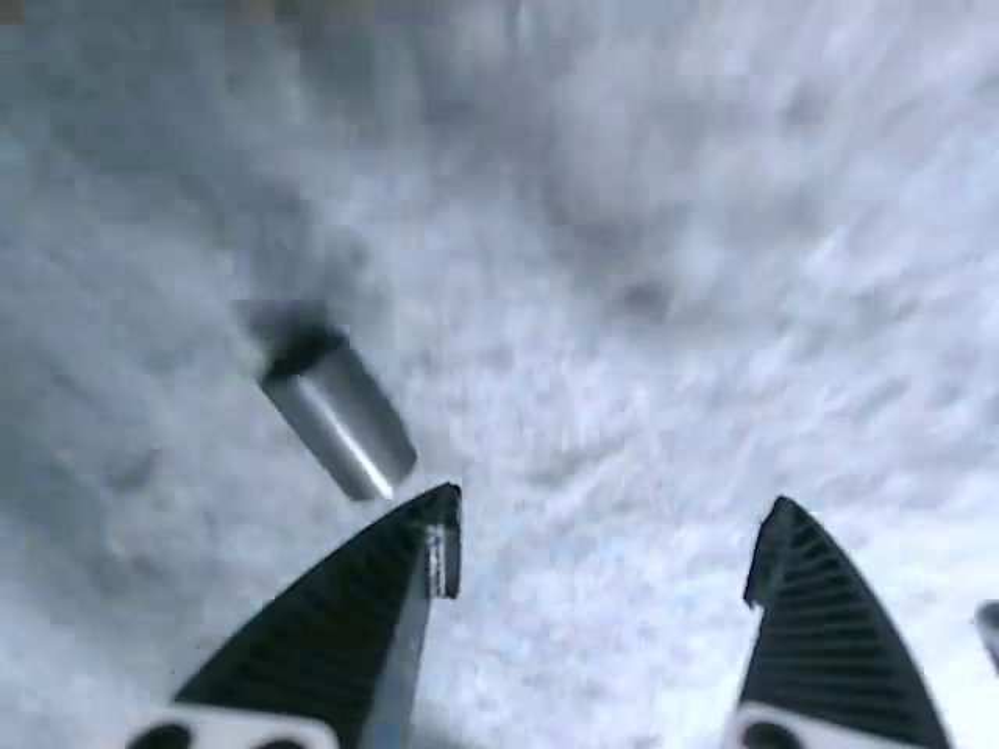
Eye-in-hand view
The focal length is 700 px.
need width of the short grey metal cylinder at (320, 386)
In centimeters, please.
Approximately 1.9 cm.

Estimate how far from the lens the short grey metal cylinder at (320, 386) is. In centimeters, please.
Approximately 14.1 cm.

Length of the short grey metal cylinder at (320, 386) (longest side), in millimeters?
Approximately 38 mm.

